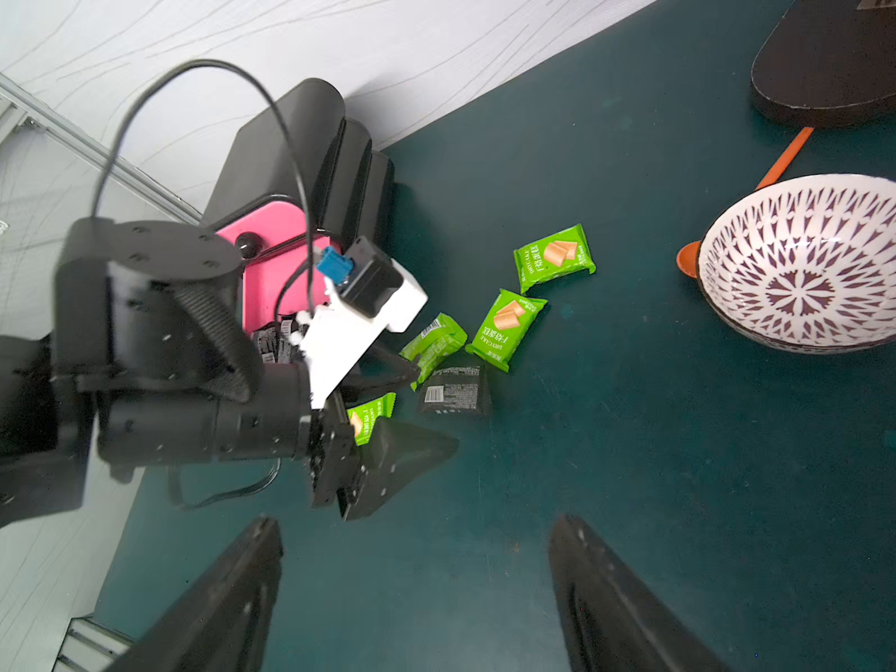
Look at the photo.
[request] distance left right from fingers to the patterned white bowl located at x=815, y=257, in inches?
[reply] Right: 11.2 in
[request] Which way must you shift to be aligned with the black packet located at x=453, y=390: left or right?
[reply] Right
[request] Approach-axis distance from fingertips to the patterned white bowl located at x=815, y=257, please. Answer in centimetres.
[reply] ~19.6 cm
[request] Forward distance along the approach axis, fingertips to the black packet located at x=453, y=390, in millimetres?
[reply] ~252 mm
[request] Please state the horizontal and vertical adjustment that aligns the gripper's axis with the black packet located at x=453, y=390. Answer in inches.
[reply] Right: 1.8 in, down: 5.3 in
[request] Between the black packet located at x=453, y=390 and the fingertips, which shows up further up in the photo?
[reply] The black packet located at x=453, y=390
